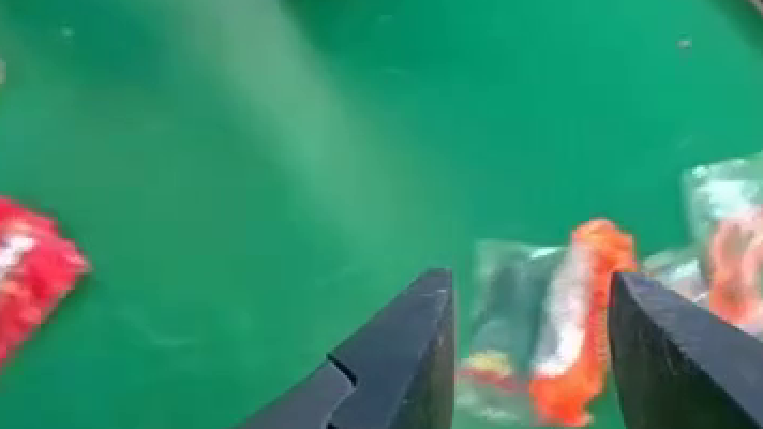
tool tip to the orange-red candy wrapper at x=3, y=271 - 35.2 cm
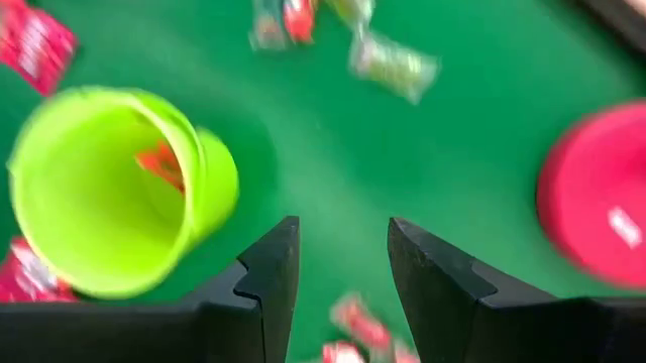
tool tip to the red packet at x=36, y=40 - 45.0 cm
